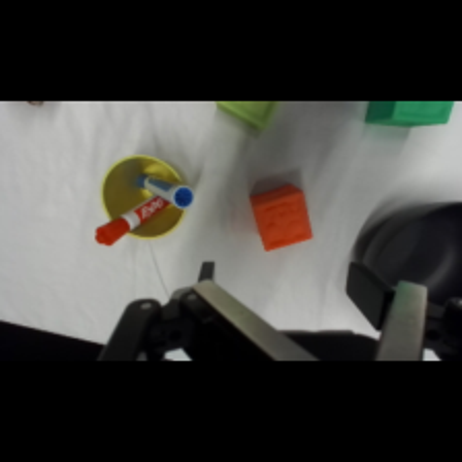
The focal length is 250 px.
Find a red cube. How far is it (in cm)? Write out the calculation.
Location: (281, 215)
Opposite edges: (257, 222), (306, 207)
Size in pixels = √((306 − 257)² + (222 − 207)²) = 51 px
Real size ≈ 5.6 cm
Distance = focal length × real size / size in pixels = 250 × 5.6 / 51 = 27.5 cm
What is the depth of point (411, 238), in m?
0.331
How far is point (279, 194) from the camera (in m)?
0.283
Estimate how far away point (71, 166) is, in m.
0.300
